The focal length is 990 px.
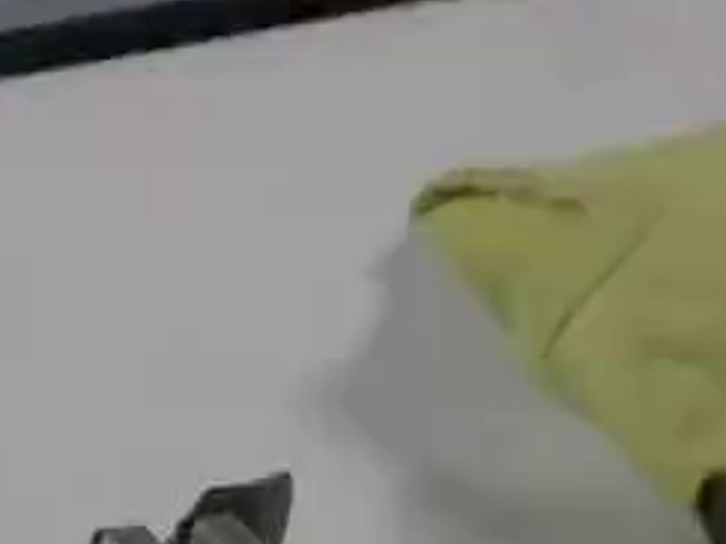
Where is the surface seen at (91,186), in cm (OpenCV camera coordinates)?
(-12.4, -3.9, 46.4)

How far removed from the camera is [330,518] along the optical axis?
10.42 inches

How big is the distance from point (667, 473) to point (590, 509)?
22 mm

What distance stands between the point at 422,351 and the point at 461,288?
0.04m

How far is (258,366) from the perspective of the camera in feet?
1.07

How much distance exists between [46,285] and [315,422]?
0.498 ft

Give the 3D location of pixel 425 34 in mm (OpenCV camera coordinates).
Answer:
(37, -138, 571)

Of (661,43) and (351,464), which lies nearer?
(351,464)

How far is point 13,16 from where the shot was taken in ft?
3.60

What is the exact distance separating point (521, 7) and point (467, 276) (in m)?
0.29

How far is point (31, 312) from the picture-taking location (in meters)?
0.38

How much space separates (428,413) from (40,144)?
31.2cm

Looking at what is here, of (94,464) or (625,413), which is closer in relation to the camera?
(625,413)

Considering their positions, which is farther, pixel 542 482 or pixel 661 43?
pixel 661 43

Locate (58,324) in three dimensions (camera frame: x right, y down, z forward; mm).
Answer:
(-110, 19, 369)

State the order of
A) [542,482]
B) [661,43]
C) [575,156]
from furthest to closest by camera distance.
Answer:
[661,43] > [575,156] > [542,482]

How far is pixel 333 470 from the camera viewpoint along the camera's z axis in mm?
280

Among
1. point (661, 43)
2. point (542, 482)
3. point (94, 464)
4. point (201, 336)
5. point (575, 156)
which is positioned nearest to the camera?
point (542, 482)

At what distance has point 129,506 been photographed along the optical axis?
282 mm

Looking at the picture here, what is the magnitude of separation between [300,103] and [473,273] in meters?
0.20

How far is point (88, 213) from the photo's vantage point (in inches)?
17.48

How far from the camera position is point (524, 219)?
0.35 m

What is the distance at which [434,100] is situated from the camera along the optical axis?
0.49 metres
